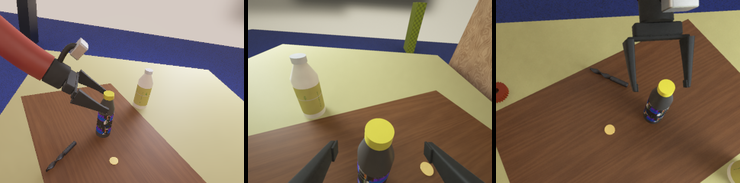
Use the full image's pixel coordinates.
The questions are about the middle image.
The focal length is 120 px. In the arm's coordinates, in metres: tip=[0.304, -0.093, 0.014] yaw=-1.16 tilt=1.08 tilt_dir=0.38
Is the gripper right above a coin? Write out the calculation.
Coin: pixel (426, 168)
Spot straight below the gripper: (377, 162)
Error right in the picture ≈ 0.102 m
Error up in the picture ≈ 0.030 m, ignoring height (the point only appears below the landing spot because of the viewpoint)
Picture right, in the arm's axes = (cos(yaw), sin(yaw)) = (cos(-1.16), sin(-1.16)) = (0.399, -0.917)
Picture up, in the arm's axes = (-sin(yaw), cos(yaw)) = (0.917, 0.399)
Move = error right × picture right + error up × picture up = 0.102 × (0.399, -0.917) + 0.030 × (0.917, 0.399) = (0.068, -0.082) m
Target = tip + move = (0.304, -0.093) + (0.068, -0.082) = (0.372, -0.175) m
Length of the move = √(0.068² + (-0.082)²) = 0.107 m
Lined up (within 0.02 m)? 0.107 ≥ 0.02, so no
